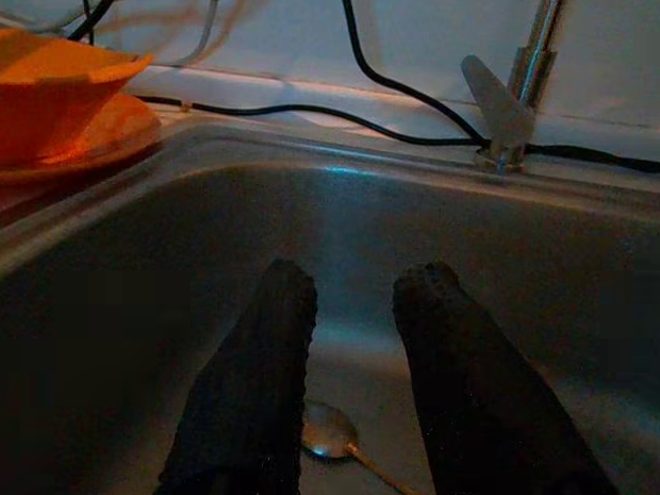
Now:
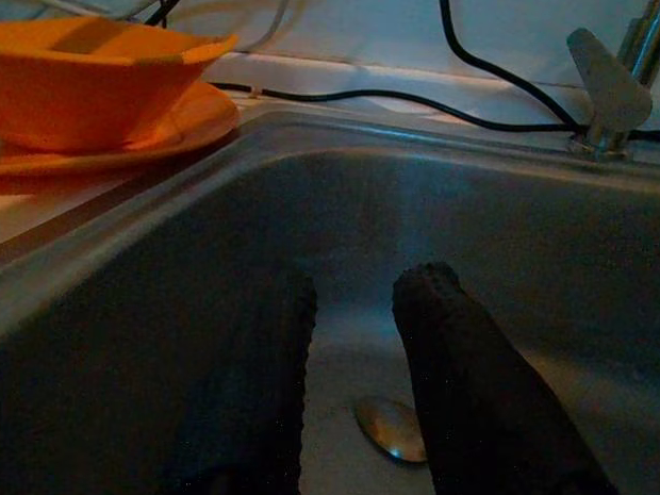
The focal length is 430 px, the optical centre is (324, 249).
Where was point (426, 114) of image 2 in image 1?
[348, 128]
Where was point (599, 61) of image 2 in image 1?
[490, 84]
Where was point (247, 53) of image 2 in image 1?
[179, 68]
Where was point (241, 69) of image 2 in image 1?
[172, 83]
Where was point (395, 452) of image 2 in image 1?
[320, 451]
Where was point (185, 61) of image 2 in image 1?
[96, 80]
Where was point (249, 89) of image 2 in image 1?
[180, 103]
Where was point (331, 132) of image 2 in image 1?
[255, 146]
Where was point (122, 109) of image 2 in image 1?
[32, 125]
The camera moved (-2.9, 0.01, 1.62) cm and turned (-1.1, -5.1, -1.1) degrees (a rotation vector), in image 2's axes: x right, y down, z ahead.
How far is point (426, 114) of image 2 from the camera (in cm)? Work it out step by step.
In image 1: (348, 128)
Lens distortion: small
Without the rotation = (348, 128) rotated by (1.1, 5.1, 1.1) degrees = (389, 119)
Shift in x = 389 - 426 = -37 px
Pixels from centre = 389 - 324 = 65 px
Depth = (focal length × move right - pixels from centre × move ahead) / shift = (430 × (-2.9) - 65 × 1.62) / (-37) = (-1247 - 105.3) / (-37) = -1352.3 / (-37) = 36.5 cm
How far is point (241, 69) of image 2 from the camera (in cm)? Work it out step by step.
In image 1: (172, 83)
Lens distortion: small
Without the rotation = (172, 83) rotated by (1.1, 5.1, 1.1) degrees = (216, 76)
Shift in x = 216 - 241 = -25 px
Pixels from centre = 216 - 324 = -108 px
Depth = (focal length × move right - pixels from centre × move ahead) / shift = (430 × (-2.9) - (-108) × 1.62) / (-25) = (-1247 - (-174.96)) / (-25) = -1072.04 / (-25) = 42.9 cm
